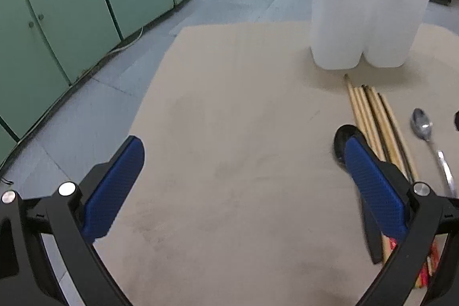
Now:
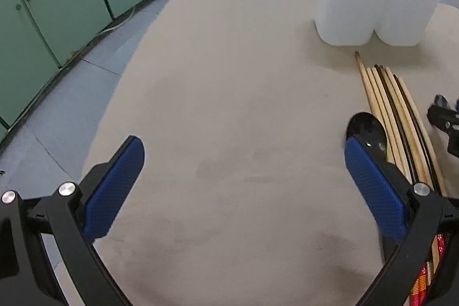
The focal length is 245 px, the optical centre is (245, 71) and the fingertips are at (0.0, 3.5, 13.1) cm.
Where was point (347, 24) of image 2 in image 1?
[337, 51]
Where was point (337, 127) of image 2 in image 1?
[326, 138]
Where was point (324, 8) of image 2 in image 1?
[316, 39]
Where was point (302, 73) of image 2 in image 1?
[298, 94]
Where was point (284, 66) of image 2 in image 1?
[283, 88]
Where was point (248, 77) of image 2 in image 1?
[251, 98]
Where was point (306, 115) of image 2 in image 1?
[300, 129]
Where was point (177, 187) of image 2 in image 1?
[186, 193]
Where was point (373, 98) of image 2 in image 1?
[358, 113]
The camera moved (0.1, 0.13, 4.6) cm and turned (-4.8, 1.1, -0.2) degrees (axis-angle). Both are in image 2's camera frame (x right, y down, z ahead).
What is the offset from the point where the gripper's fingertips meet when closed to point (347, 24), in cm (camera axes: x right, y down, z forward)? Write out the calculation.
Match in image 1: (337, 51)
Lens distortion: too large to triangulate
Depth by eye ~ 22.9 cm
Right of the camera ~ 10.3 cm
Down from the camera ~ -4.8 cm
Offset = (right, down, depth) - fingertips = (10.3, -4.8, 22.9) - (0.0, 3.5, 13.1) = (10.3, -8.3, 9.8) cm
Would closing now pinch that exact spot? no
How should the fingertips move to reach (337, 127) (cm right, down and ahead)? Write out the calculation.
Match in image 1: (326, 138)
Lens distortion: small
Corrected for the turn = (326, 138) rotated by (4.8, -1.1, 0.2) degrees = (319, 116)
Shift in x = 319 - 337 = -18 px
Pixels from centre = 319 - 245 = 74 px
Depth = (focal length * move right - pixels from centre * move ahead) / shift = (245 * 0.1 - 74 * 4.6) / (-18) = (24.5 - 340.4) / (-18) = -315.9 / (-18) = 17.5 cm
Right of the camera ~ 7.1 cm
Down from the camera ~ 4.3 cm
Offset = (right, down, depth) - fingertips = (7.1, 4.3, 17.5) - (0.0, 3.5, 13.1) = (7.1, 0.8, 4.4) cm
Would closing now pinch that exact spot? no
